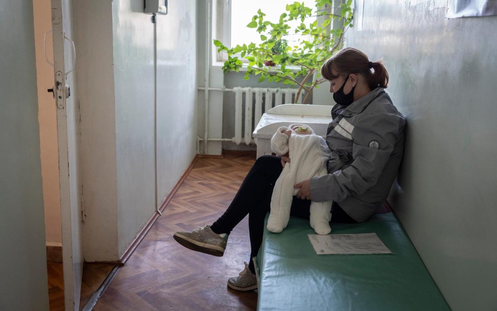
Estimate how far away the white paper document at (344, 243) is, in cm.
182.5
